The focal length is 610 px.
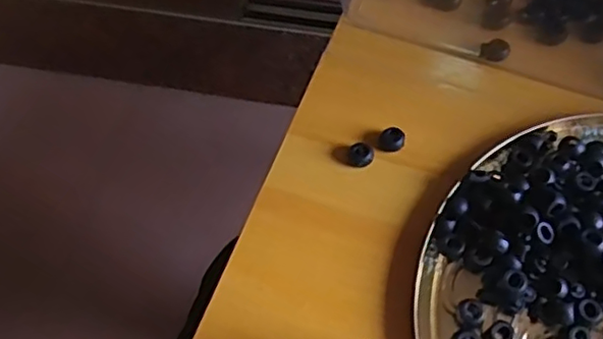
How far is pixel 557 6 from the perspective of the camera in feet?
1.55

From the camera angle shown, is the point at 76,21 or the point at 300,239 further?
the point at 76,21

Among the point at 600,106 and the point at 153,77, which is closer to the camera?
the point at 600,106

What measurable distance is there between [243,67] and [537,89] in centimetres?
82.5

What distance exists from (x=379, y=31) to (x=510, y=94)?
0.12m

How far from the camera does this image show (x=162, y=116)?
3.809ft

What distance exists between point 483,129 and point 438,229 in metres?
0.10

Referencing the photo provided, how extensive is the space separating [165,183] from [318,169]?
2.724ft

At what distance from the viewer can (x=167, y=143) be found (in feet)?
3.88

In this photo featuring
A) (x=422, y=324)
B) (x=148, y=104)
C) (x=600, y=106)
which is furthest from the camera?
(x=148, y=104)

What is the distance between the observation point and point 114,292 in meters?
1.38

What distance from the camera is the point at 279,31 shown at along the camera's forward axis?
1.18 meters

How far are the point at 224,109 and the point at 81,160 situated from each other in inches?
11.23

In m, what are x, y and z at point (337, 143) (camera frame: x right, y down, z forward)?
(0.027, -0.020, 0.445)

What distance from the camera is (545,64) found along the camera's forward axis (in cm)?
46.2

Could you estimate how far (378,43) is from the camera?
482 millimetres

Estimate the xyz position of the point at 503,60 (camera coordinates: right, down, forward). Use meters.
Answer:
(0.159, -0.086, 0.463)

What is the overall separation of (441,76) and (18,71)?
3.292ft

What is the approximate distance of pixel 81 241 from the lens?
1291 mm

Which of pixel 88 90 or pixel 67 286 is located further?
pixel 67 286

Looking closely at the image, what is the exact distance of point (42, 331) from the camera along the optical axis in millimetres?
1434

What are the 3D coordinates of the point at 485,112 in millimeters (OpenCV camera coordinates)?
(140, -43, 449)

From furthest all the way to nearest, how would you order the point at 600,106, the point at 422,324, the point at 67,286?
the point at 67,286
the point at 600,106
the point at 422,324
